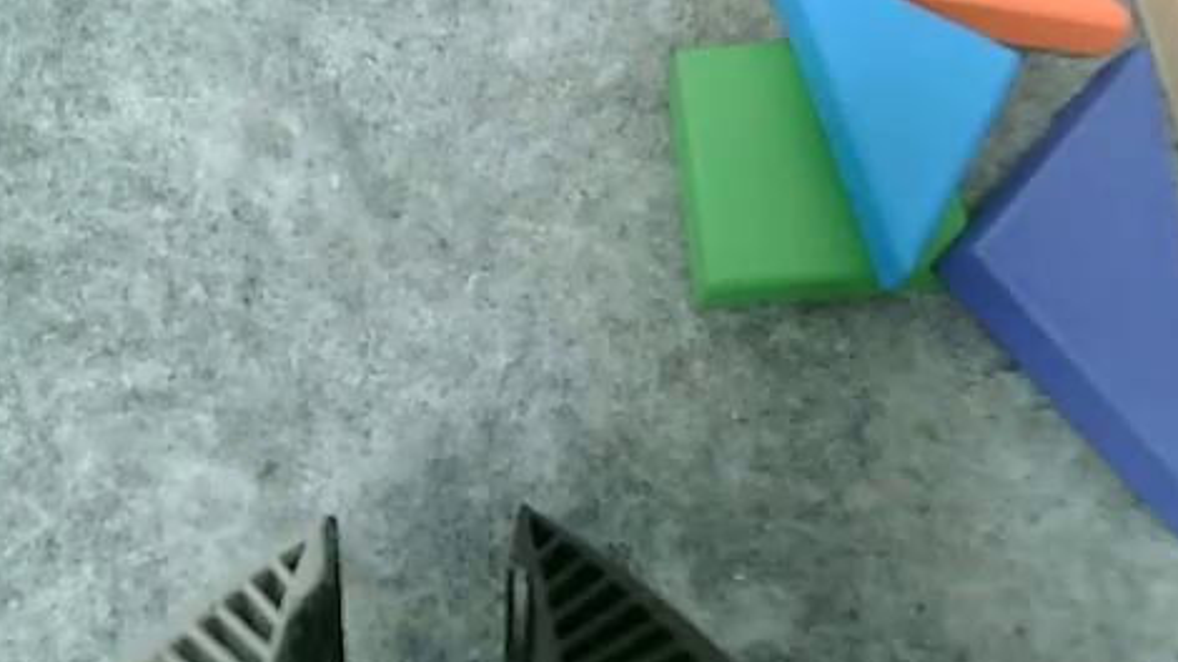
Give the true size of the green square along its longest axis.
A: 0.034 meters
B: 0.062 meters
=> A: 0.034 meters
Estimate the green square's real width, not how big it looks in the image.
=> 0.018 meters
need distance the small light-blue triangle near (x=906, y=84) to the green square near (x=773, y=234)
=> 0.023 meters
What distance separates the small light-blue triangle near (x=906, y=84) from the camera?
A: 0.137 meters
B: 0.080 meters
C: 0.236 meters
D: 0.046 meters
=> A: 0.137 meters
